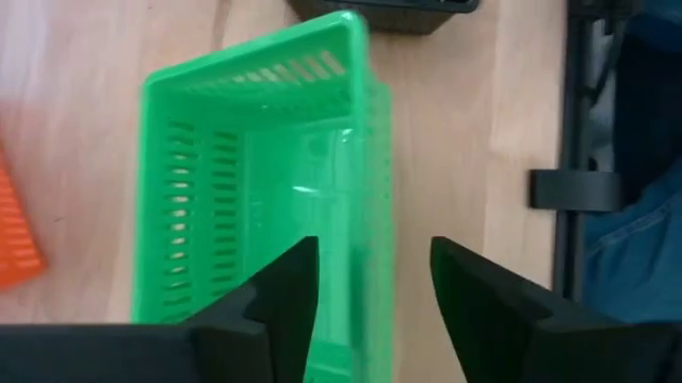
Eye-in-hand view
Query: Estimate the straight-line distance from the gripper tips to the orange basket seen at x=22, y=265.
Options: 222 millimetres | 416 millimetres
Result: 222 millimetres
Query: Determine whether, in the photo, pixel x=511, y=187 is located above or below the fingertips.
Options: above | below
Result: above
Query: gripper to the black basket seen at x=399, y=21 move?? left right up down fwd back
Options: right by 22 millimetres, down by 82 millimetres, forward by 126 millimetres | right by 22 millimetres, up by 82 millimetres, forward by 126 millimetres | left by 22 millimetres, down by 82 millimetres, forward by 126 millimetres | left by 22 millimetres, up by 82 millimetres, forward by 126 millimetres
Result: right by 22 millimetres, up by 82 millimetres, forward by 126 millimetres
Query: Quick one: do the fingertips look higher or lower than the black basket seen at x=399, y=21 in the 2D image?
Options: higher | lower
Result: lower
